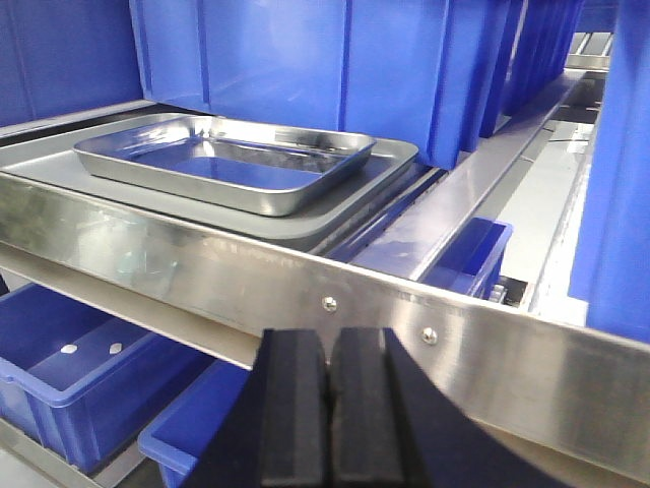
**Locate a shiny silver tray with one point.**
x=224, y=164

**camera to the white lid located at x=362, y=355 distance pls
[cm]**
I can't spot any white lid.

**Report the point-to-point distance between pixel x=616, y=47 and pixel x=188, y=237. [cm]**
They're about 23.9 centimeters apart.

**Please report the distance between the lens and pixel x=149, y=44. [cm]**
Estimated at 64.5 centimeters.

